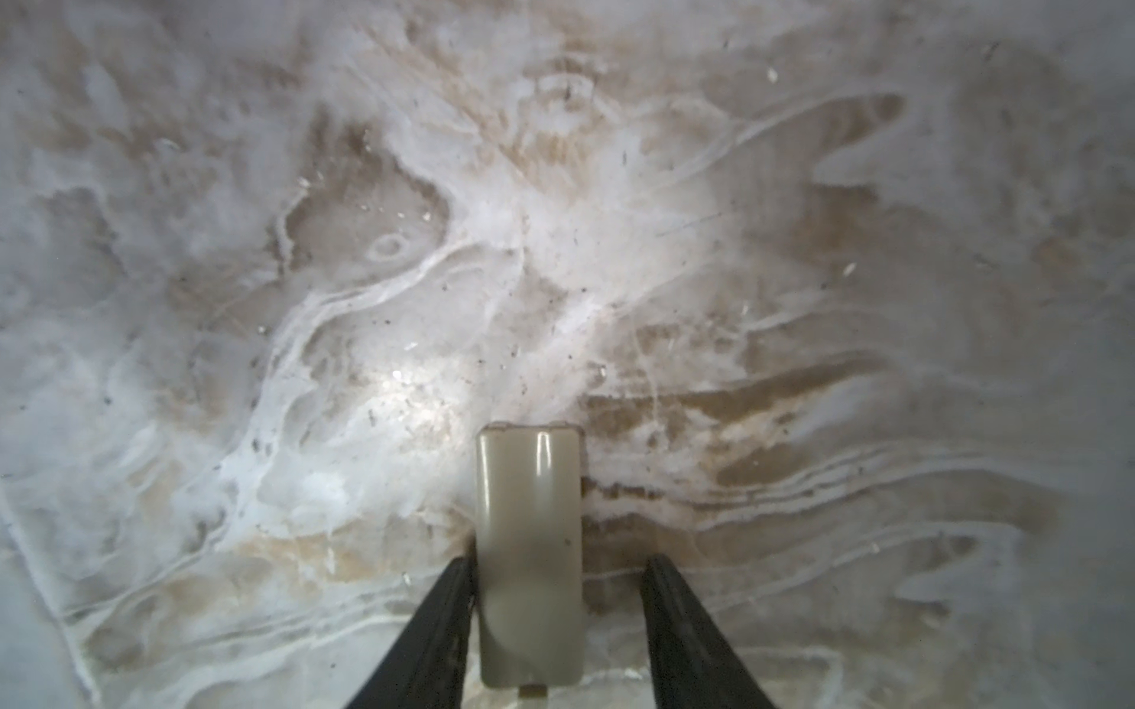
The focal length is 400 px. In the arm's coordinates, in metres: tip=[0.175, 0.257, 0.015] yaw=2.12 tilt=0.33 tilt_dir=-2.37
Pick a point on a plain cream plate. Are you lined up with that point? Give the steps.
Plain cream plate: at (527, 521)
Going straight down, the gripper lands at: (553, 578)
Error right in the image ~ -0.005 m
Error up in the image ~ 0.016 m
Image right, in the arm's axes = (cos(yaw), sin(yaw)) = (cos(2.12), sin(2.12)) = (-0.522, 0.853)
Image up, in the arm's axes = (-sin(yaw), cos(yaw)) = (-0.853, -0.522)
Move = error right * image right + error up * image up = -0.005 * (-0.522, 0.853) + 0.016 * (-0.853, -0.522) = (-0.011, -0.013) m
New position = tip + move = (0.175, 0.257) + (-0.011, -0.013) = (0.164, 0.244) m
Distance to move = sqrt((-0.011)**2 + (-0.013)**2) = 0.017 m
Lined up (within 0.02 m)? 0.017 < 0.02, so yes
